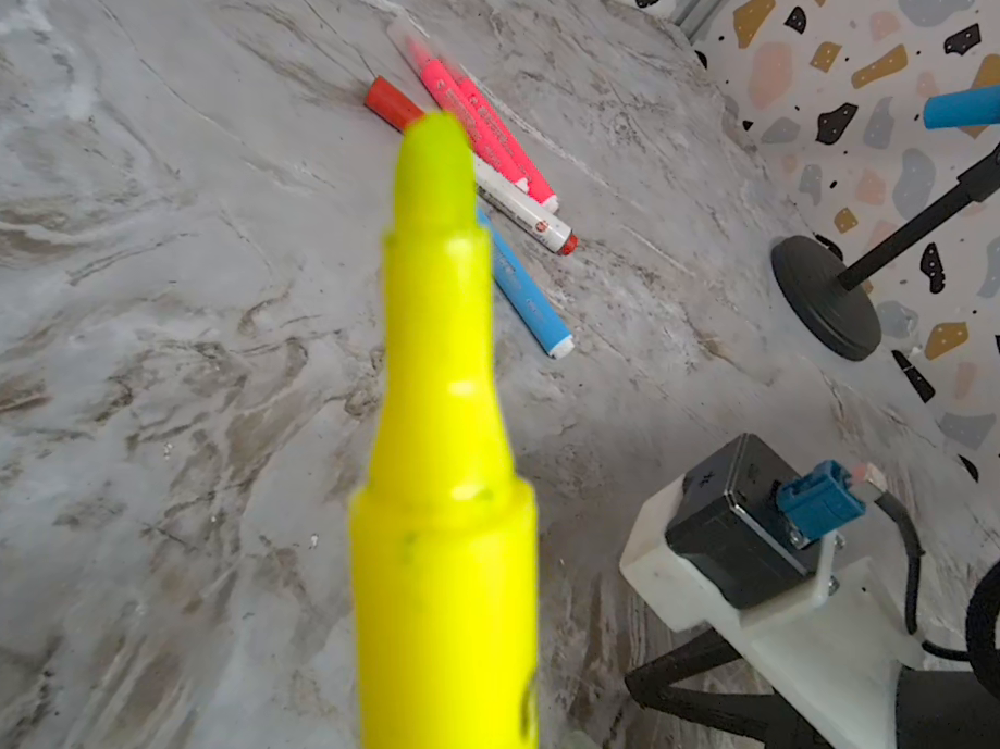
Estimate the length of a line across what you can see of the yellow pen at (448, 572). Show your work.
Real size ~ 1.4 cm
Edges: (353, 574), (536, 572)
Size in pixels = sqrt((536 - 353)**2 + (574 - 572)**2) = 183 px
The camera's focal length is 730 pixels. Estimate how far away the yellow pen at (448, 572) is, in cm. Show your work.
Distance from the camera = focal length * real size / size in pixels = 730 * 1.4 / 183 = 5.6 cm
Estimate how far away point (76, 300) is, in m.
0.263
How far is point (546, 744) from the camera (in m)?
0.278
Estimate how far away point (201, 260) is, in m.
0.301
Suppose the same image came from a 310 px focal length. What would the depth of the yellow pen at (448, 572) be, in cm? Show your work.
Distance from the camera = focal length * real size / size in pixels = 310 * 1.4 / 183 = 2.4 cm
